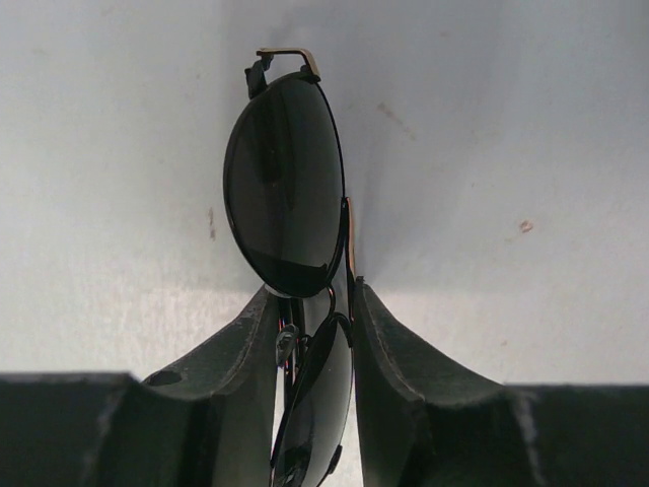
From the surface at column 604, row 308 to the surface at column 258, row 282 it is 12.8 cm.
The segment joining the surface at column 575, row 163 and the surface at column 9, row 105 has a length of 17.5 cm.
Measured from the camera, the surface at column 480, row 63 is 12.8 cm away.
